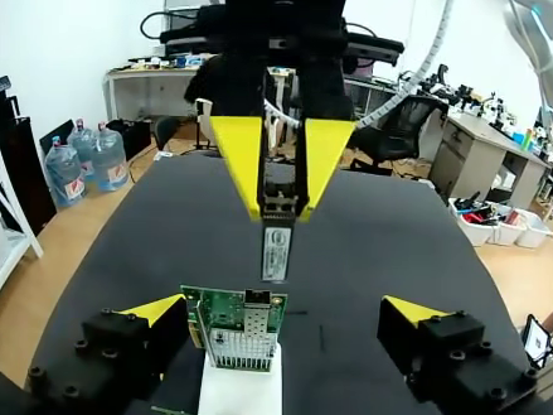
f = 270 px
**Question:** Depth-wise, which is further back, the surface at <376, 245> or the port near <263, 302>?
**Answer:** surface at <376, 245>

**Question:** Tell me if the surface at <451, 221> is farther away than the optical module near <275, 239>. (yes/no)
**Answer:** yes

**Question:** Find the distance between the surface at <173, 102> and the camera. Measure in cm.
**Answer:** 285.1

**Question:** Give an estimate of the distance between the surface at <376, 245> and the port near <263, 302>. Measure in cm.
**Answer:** 31.3

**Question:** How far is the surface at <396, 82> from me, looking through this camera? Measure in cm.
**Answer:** 226.1

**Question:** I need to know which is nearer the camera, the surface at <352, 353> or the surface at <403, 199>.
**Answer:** surface at <352, 353>

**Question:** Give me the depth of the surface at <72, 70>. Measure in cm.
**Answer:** 151.0

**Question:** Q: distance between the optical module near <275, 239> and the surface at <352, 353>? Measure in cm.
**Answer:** 22.7

